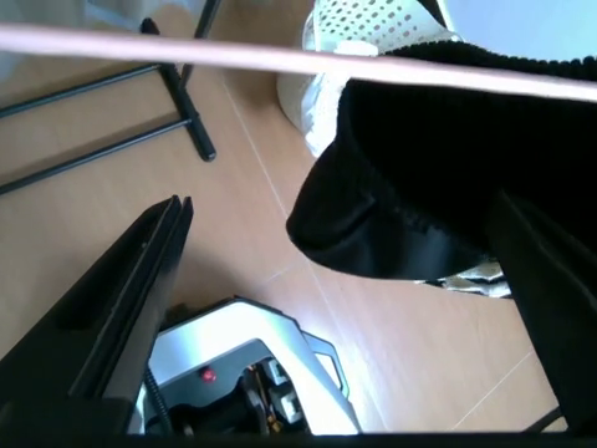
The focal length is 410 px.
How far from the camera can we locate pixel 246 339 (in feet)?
3.045

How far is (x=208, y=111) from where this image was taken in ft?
3.916

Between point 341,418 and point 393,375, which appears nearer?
point 341,418

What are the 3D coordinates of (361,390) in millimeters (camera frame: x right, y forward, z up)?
(207, 1323, -544)

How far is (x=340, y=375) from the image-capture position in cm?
103.8

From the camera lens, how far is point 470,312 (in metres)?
1.535

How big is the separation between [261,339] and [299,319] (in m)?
0.334

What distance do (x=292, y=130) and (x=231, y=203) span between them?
1.035ft

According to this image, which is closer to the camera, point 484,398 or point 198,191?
point 198,191

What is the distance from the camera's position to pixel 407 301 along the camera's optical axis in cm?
142.8

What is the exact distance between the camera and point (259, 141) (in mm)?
1246

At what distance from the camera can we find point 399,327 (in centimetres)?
140.5

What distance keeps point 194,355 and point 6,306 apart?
0.468 m

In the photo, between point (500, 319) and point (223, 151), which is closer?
point (223, 151)

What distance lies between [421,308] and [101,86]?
1223 mm

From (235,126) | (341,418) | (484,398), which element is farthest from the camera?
(484,398)

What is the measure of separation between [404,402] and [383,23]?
1.214 metres

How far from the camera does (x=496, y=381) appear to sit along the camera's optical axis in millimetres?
1563

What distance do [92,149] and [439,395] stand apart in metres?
1.373

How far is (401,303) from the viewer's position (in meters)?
1.416

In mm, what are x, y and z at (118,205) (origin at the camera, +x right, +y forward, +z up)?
(-469, 1070, 47)

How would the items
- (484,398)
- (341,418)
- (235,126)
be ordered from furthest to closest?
(484,398), (235,126), (341,418)

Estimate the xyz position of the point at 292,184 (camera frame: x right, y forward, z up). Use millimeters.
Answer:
(-17, 1271, 123)
